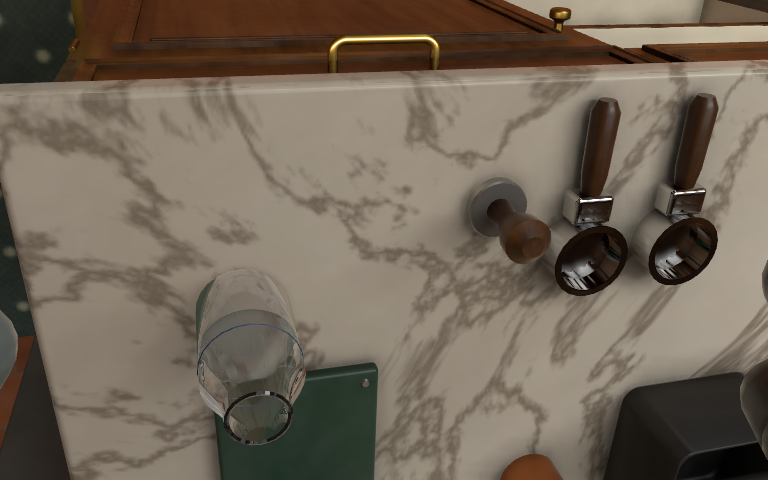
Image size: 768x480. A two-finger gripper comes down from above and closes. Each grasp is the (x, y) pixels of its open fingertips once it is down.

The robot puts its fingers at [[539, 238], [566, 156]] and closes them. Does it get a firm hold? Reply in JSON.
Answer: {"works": false, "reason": "slips"}

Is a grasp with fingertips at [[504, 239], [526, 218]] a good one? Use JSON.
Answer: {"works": false, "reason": "too_narrow"}

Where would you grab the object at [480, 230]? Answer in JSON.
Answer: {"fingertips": [[487, 253], [543, 203]]}

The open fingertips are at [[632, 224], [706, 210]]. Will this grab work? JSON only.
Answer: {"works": true}

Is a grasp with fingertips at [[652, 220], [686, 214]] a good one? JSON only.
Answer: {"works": false, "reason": "too_narrow"}

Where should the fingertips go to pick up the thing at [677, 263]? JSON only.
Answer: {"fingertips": [[650, 190], [703, 184]]}

